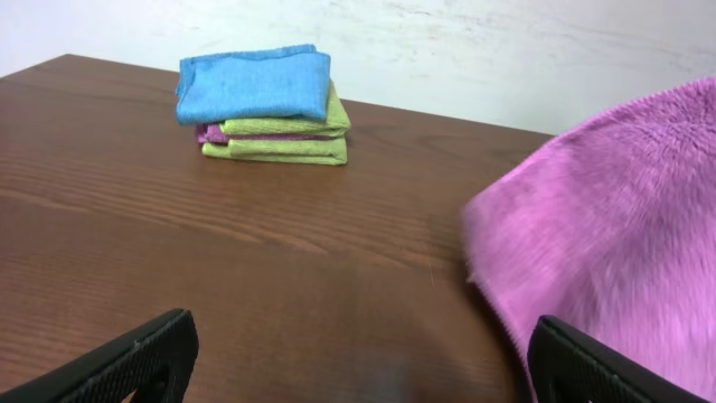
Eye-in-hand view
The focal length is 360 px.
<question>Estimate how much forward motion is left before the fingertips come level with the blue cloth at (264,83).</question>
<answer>0.354 m</answer>
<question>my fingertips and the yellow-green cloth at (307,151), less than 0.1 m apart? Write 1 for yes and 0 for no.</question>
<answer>0</answer>
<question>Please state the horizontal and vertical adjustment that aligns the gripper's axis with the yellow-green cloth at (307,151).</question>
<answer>0.063 m left, 0.063 m down</answer>
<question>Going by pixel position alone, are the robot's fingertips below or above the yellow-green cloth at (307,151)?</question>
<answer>below</answer>
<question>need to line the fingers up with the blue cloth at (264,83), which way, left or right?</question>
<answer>left</answer>
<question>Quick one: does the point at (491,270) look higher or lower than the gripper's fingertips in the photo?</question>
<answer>higher</answer>
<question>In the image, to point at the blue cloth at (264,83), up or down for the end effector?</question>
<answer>up</answer>
